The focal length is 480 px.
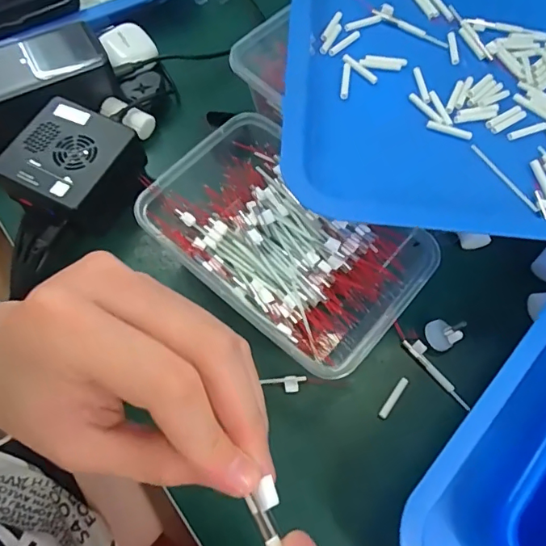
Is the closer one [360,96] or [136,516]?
[360,96]

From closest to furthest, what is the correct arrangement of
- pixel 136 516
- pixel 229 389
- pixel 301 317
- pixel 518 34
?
1. pixel 229 389
2. pixel 301 317
3. pixel 518 34
4. pixel 136 516

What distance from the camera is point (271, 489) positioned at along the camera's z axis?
14.7cm

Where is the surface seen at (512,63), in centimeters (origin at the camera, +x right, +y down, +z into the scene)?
(17.9, -15.7, 36.1)

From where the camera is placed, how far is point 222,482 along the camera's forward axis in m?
0.140

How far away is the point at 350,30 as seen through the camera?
36.4cm

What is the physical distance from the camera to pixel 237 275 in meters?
0.315

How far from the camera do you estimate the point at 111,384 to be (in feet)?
0.438

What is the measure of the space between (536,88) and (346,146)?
15.8cm

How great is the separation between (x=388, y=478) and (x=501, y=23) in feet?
1.149

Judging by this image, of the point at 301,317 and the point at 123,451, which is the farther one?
the point at 301,317

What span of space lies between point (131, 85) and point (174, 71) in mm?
43

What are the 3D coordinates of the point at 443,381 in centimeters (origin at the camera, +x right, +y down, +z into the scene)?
(11.5, 7.3, 32.5)

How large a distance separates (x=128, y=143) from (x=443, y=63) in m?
0.236

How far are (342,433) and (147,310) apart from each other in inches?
8.22

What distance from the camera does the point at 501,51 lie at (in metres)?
0.364

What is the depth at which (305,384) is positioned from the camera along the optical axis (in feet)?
1.061

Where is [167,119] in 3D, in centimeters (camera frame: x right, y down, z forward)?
(-9.1, -13.2, 41.6)

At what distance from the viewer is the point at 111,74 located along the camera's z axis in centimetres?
39.4

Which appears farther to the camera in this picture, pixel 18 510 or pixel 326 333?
pixel 18 510

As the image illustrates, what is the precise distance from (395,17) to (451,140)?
120 mm

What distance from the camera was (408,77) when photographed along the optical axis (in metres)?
0.346

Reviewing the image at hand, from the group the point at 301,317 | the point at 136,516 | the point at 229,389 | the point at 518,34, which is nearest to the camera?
the point at 229,389
